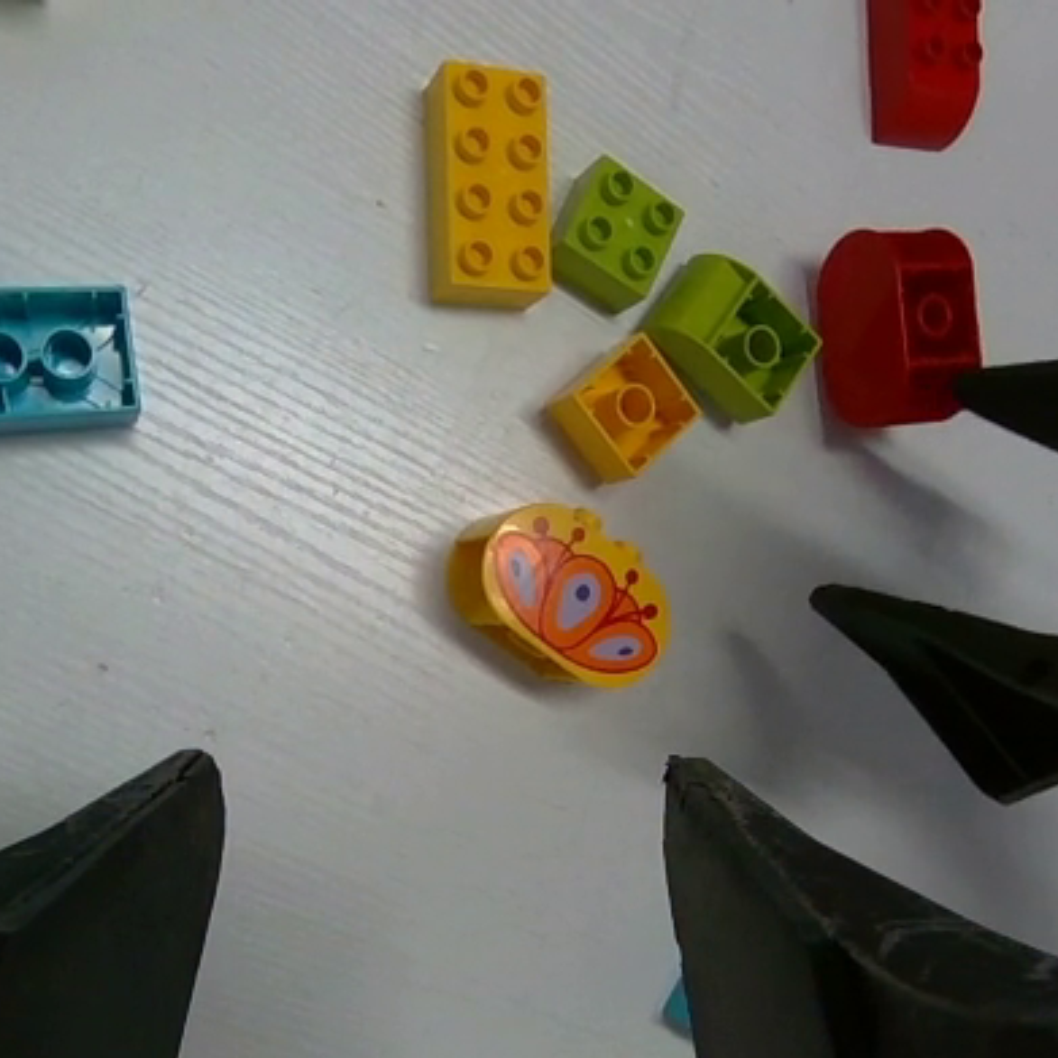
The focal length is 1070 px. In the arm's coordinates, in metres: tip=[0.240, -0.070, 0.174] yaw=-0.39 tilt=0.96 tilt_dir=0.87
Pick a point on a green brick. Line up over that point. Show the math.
Green brick: at (723, 326)
Spot straight below the gripper: (232, 722)
Error right in the image ≈ 0.145 m
Error up in the image ≈ 0.121 m
Image right, in the arm's axes = (cos(yaw), sin(yaw)) = (cos(-0.39), sin(-0.39)) = (0.925, -0.380)
Image up, in the arm's axes = (-sin(yaw), cos(yaw)) = (0.380, 0.925)
Move = error right · image right + error up · image up = 0.145 · (0.925, -0.380) + 0.121 · (0.380, 0.925) = (0.180, 0.057) m
Target = tip + move = (0.240, -0.070) + (0.180, 0.057) = (0.420, -0.013) m
Distance to move = √(0.180² + 0.057²) = 0.189 m
Lined up before moving (within 0.02 m)? 0.189 ≥ 0.02, so no
